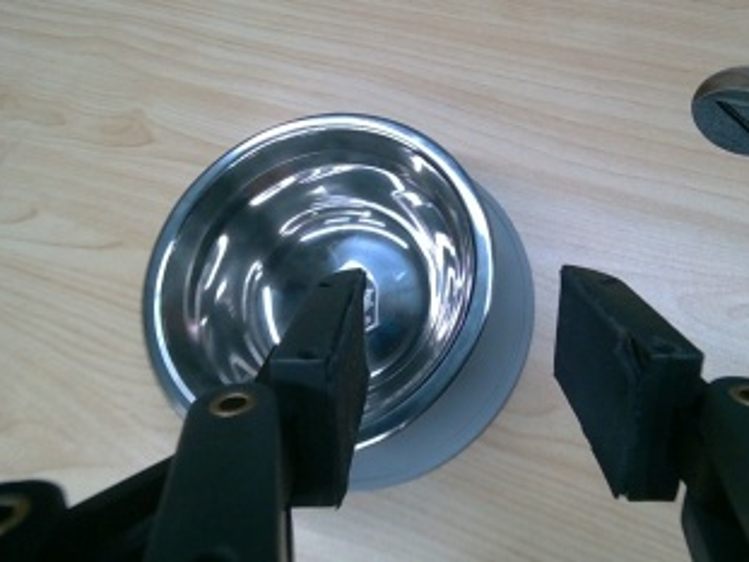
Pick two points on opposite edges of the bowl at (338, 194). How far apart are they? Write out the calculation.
Real span ≈ 15.7 cm
Opposite edges: (161, 230), (529, 337)
Apparent span = √((529 − 161)² + (337 − 230)²) = 383 px
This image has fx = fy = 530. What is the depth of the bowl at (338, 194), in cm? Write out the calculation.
Distance from the camera = focal length × real span ÷ apparent span = 530 × 15.7 ÷ 383 = 21.7 cm
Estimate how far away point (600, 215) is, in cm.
23.7
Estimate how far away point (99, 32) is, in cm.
33.9
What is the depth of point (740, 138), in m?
0.240
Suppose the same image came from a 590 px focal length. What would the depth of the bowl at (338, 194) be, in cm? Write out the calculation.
Distance from the camera = focal length × real span ÷ apparent span = 590 × 15.7 ÷ 383 = 24.2 cm
